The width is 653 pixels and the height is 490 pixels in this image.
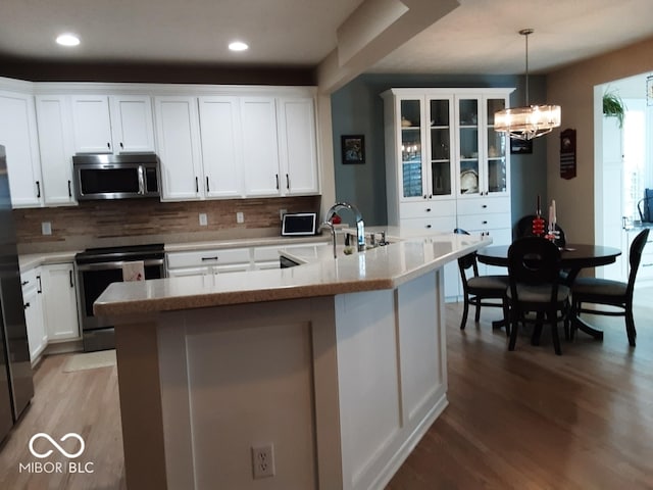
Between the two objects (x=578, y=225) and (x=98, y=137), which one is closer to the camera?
(x=98, y=137)

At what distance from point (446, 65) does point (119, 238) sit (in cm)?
381

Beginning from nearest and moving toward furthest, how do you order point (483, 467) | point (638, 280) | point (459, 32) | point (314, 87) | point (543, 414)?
point (483, 467), point (543, 414), point (459, 32), point (314, 87), point (638, 280)

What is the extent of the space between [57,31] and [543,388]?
420 centimetres

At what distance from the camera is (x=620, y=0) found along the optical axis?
3.59 metres

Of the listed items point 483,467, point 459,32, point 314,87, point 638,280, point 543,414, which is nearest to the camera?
point 483,467

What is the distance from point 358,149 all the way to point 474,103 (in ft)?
4.58

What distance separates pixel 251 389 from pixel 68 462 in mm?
1400

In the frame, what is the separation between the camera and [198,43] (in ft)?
13.5

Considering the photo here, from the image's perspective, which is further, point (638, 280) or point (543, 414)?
point (638, 280)

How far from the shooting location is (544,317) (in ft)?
13.9

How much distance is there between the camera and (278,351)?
180 cm

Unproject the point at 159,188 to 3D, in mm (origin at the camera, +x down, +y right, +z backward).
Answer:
(-528, -1555, -4641)

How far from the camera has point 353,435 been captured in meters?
1.97

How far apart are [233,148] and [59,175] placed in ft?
5.14

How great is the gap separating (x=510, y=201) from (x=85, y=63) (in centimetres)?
473

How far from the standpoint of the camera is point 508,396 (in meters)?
3.03

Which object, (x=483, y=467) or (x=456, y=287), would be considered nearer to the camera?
(x=483, y=467)

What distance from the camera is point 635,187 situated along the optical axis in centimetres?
665

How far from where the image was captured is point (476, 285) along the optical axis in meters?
4.37

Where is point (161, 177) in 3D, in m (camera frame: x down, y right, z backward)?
(-0.64, -1.56, -4.70)

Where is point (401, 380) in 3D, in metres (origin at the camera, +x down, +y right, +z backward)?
(0.64, 0.36, -2.36)

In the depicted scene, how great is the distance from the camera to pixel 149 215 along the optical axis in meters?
4.98
